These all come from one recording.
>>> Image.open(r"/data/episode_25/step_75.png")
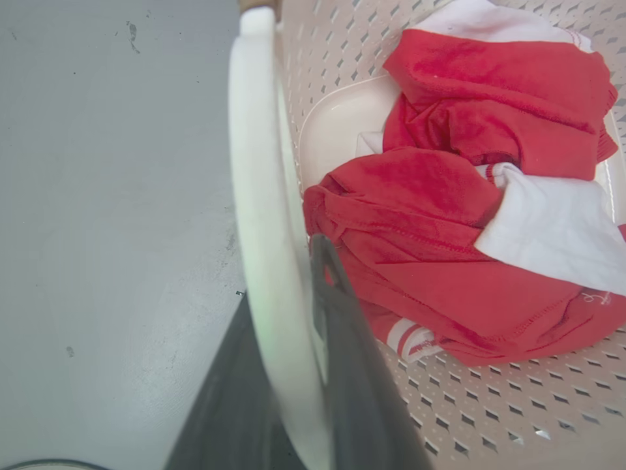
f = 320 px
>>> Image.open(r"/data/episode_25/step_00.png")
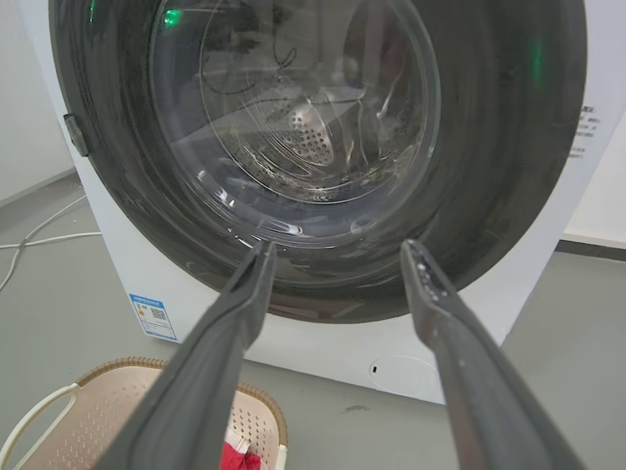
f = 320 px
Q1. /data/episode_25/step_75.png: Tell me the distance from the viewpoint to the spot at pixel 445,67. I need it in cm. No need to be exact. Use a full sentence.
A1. The depth of the spot at pixel 445,67 is 23 centimeters.

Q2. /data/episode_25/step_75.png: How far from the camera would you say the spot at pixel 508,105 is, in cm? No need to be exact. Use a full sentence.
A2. The depth at the spot at pixel 508,105 is 22 centimeters.

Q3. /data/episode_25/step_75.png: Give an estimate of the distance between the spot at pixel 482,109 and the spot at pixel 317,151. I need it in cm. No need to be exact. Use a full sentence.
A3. In the real scene, the spot at pixel 482,109 and the spot at pixel 317,151 are separated by 13 centimeters, point to point.

